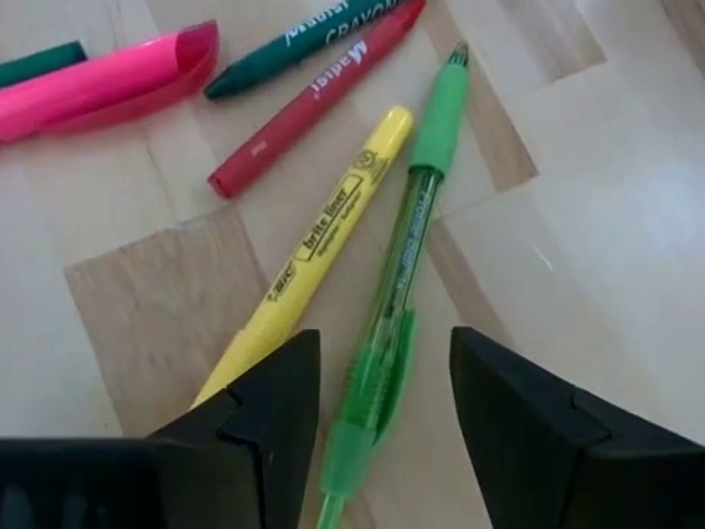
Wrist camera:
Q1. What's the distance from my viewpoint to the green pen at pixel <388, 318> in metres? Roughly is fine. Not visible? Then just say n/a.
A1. 0.12 m

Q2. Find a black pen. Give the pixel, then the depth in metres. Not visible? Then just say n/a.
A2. n/a

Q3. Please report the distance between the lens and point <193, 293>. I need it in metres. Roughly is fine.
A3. 0.12 m

